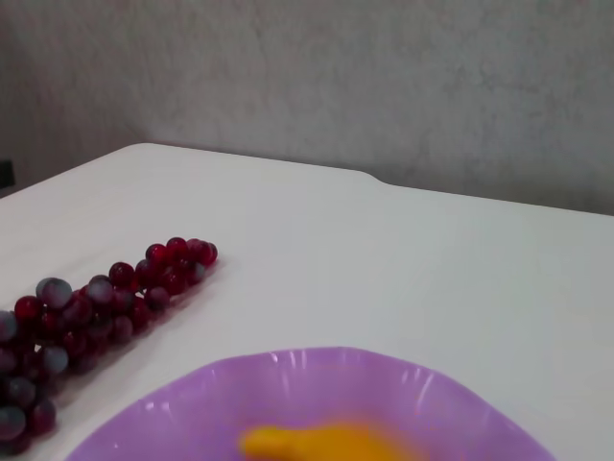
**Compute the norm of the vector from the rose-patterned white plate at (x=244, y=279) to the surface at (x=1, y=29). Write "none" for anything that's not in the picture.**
none

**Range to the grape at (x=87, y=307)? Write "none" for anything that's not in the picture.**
40.5 cm

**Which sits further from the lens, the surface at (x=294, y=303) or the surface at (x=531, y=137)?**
the surface at (x=531, y=137)

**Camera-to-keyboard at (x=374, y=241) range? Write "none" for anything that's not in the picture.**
none

